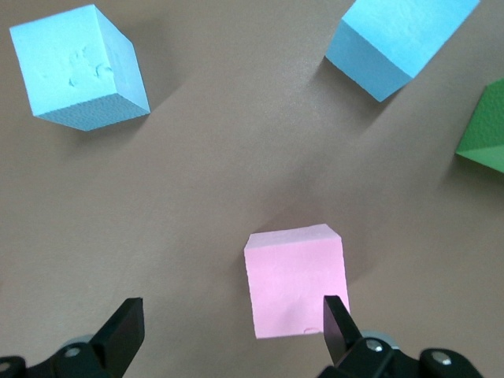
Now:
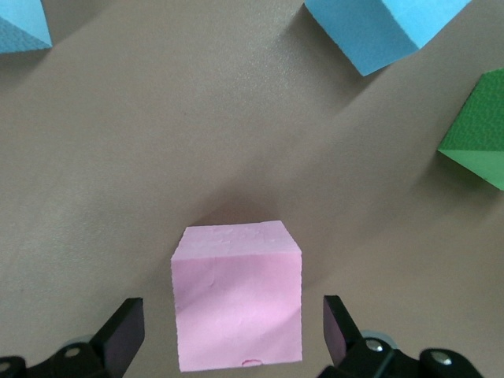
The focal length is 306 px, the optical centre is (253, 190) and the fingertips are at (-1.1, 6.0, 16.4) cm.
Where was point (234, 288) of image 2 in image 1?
[292, 269]
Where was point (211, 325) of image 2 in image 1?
[277, 300]
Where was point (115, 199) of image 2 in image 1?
[196, 216]
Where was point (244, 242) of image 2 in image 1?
[297, 237]
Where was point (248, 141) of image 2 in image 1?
[293, 162]
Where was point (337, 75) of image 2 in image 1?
[358, 104]
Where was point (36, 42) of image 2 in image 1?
[140, 111]
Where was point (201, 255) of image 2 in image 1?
[266, 245]
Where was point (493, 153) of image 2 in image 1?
[497, 148]
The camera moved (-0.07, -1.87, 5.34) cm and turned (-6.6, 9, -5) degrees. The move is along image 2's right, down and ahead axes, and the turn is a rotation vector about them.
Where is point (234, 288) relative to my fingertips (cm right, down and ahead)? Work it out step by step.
Match in image 1: (292, 269)
Lens distortion: small
With the camera's turn undone = (292, 269) rotated by (6.6, -9, 5) degrees = (238, 233)
Parallax in y = 233 - 288 = -55 px
Pixels from centre = 233 - 190 = 43 px
Depth = (focal length * move down - pixels from centre * move ahead) / parallax = (306 * (-1.87) - 43 * 5.34) / (-55) = (-572.22 - 229.62) / (-55) = -801.84 / (-55) = 14.6 cm
Right of the camera = (x - centre x) * depth / focal length = (234 - 253) * 14.6 / 306 = -0.9 cm
Down from the camera = (y - centre y) * depth / focal length = (288 - 190) * 14.6 / 306 = 4.7 cm
Offset = (right, down, depth) - fingertips = (-0.9, 4.7, 14.6) - (-1.1, 6.0, 16.4) = (0.2, -1.3, -1.8) cm
Between the fingers? maybe
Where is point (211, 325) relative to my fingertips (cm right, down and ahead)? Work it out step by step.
Match in image 1: (277, 300)
Lens distortion: small
With the camera's turn undone = (277, 300) rotated by (6.6, -9, 5) degrees = (221, 261)
Parallax in y = 261 - 325 = -64 px
Pixels from centre = 261 - 190 = 71 px
Depth = (focal length * move down - pixels from centre * move ahead) / parallax = (306 * (-1.87) - 71 * 5.34) / (-64) = (-572.22 - 379.14) / (-64) = -951.36 / (-64) = 14.9 cm
Right of the camera = (x - centre x) * depth / focal length = (211 - 253) * 14.9 / 306 = -2.0 cm
Down from the camera = (y - centre y) * depth / focal length = (325 - 190) * 14.9 / 306 = 6.6 cm
Offset = (right, down, depth) - fingertips = (-2.0, 6.6, 14.9) - (-1.1, 6.0, 16.4) = (-0.9, 0.6, -1.5) cm
Between the fingers? yes
